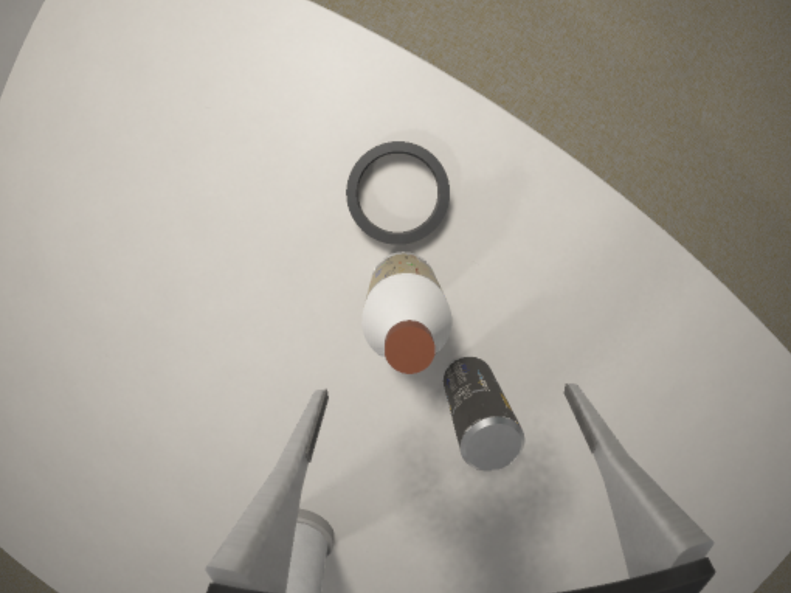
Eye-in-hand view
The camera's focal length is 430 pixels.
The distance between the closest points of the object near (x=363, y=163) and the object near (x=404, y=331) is 0.01 m.
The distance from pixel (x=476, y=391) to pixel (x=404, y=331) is 0.15 m.
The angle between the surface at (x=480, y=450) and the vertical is 90 deg.
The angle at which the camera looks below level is 76 deg.
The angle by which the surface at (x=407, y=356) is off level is 0 deg.
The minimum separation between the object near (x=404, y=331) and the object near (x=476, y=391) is 0.06 m.
